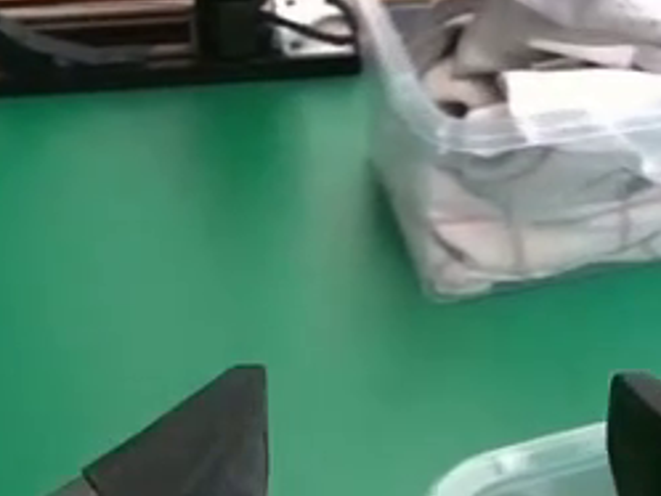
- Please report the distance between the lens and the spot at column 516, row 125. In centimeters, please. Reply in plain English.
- It's 39.2 centimeters away.
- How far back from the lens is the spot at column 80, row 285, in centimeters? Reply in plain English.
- The spot at column 80, row 285 sits about 50.9 centimeters away.
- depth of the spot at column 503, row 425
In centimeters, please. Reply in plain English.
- About 44.7 centimeters.
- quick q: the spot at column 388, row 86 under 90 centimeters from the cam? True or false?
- True.
